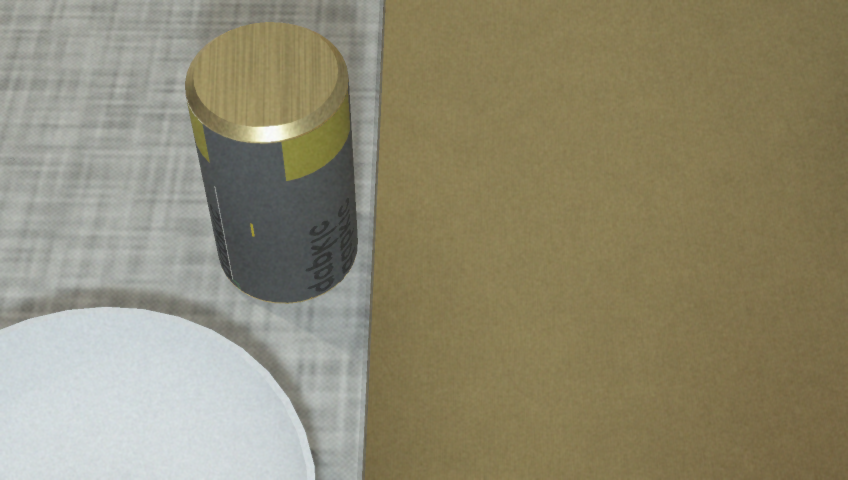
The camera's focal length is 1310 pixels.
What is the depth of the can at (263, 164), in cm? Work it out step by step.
Physical size ~ 6.4 cm
Opposite edges: (202, 177), (352, 147)
Size in pixels = sqrt((352 - 202)**2 + (177 - 147)**2) = 153 px
Depth = focal length * physical size / size in pixels = 1310 * 6.4 / 153 = 54.8 cm
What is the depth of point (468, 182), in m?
1.680
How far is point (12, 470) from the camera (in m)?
0.549
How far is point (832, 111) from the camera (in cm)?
175.7
